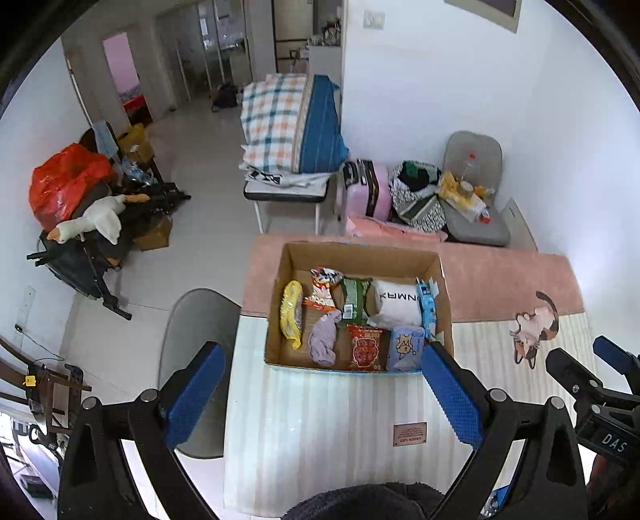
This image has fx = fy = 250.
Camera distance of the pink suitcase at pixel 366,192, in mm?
around 1090 mm
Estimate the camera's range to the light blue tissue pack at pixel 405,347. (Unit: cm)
around 43.7 cm
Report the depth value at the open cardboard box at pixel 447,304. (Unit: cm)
around 43.2 cm
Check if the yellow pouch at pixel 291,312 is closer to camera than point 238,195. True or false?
true
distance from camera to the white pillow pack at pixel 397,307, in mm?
around 473 mm
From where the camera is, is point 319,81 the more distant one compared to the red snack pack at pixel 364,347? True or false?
true
